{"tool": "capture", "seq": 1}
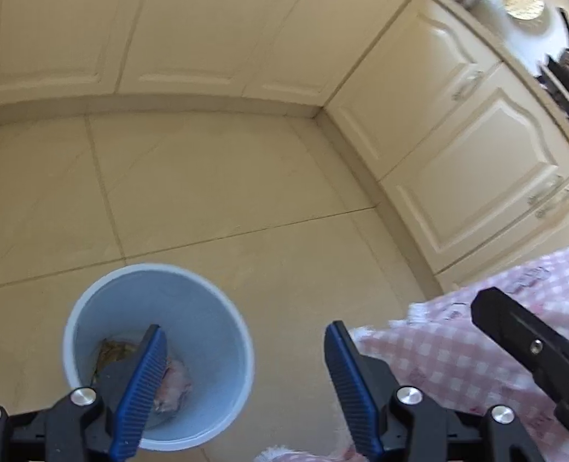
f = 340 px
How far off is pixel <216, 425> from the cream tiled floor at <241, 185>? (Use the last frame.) approximately 73.3 centimetres
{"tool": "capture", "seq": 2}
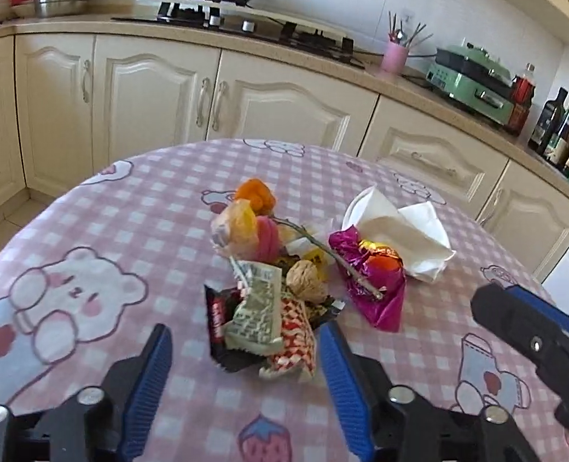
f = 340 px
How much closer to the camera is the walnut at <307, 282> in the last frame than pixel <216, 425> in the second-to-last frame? 15.2 centimetres
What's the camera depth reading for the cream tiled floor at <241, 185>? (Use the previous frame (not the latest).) approximately 98.7 centimetres
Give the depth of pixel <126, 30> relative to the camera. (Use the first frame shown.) approximately 65.4 centimetres
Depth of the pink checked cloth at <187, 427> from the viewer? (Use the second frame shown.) approximately 13.6 centimetres
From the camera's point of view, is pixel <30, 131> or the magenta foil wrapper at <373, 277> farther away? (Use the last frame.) pixel <30, 131>
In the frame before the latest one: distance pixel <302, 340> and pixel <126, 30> approximately 89.2 centimetres
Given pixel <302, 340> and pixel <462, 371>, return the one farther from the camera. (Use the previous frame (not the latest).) pixel <302, 340>
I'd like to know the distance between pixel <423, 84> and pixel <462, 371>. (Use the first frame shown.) approximately 104.2 centimetres
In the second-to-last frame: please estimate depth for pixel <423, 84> approximately 103.5 centimetres
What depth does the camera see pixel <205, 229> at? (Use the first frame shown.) approximately 83.5 centimetres
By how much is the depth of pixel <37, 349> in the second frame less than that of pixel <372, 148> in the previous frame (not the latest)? 111.9 centimetres
